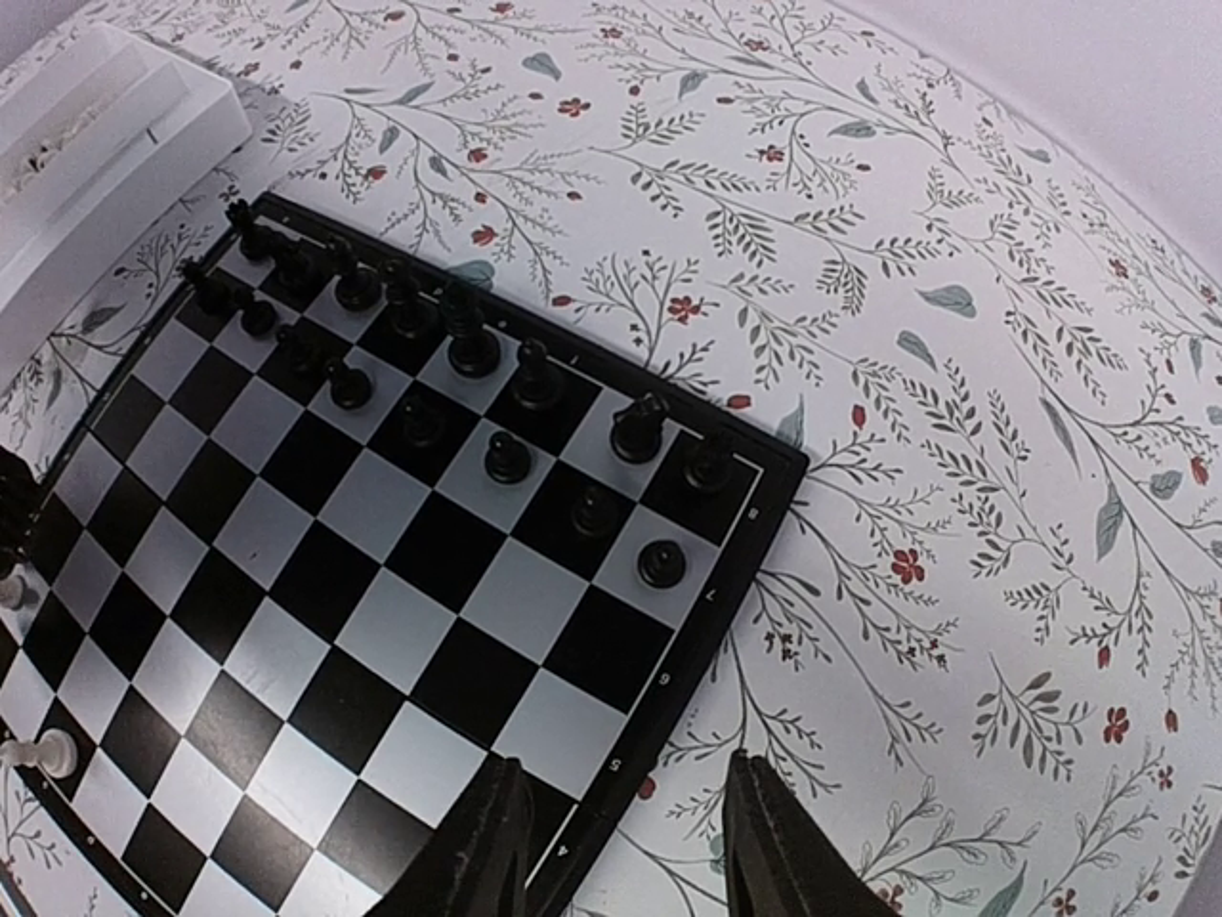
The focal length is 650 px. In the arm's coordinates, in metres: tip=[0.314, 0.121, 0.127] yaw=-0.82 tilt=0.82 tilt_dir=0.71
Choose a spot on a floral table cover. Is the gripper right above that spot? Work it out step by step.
Floral table cover: pixel (955, 383)
Where the gripper would land: (610, 746)
Offset right in the image ≈ 0.154 m
Offset up in the image ≈ 0.136 m
Image right, in the arm's axes = (cos(yaw), sin(yaw)) = (cos(-0.82), sin(-0.82)) = (0.682, -0.731)
Image up, in the arm's axes = (-sin(yaw), cos(yaw)) = (0.731, 0.682)
Move = offset right × image right + offset up × image up = 0.154 × (0.682, -0.731) + 0.136 × (0.731, 0.682) = (0.204, -0.020) m
New position = tip + move = (0.314, 0.121) + (0.204, -0.020) = (0.518, 0.101) m
Length of the move = √(0.204² + (-0.020)²) = 0.205 m
Lined up (within 0.02 m)? 0.205 ≥ 0.02, so no
